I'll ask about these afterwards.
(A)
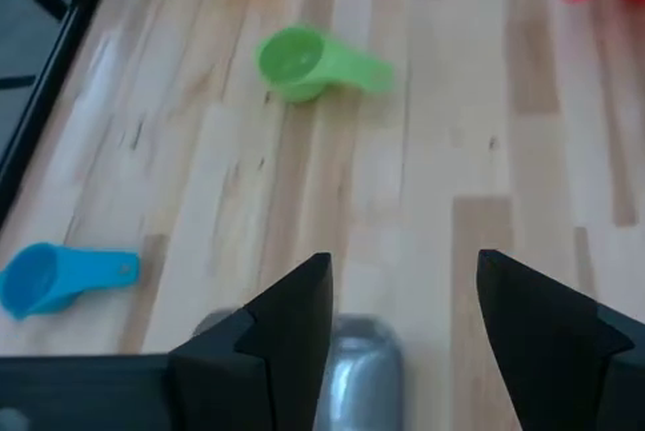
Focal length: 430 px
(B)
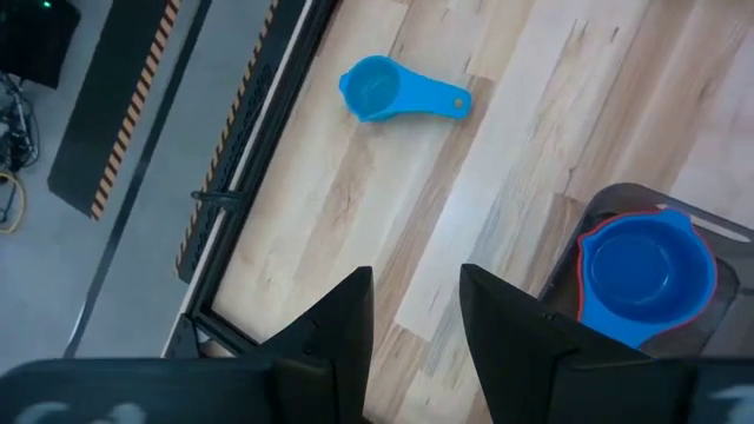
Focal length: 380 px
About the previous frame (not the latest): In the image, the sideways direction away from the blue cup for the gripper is right.
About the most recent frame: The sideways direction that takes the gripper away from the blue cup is left.
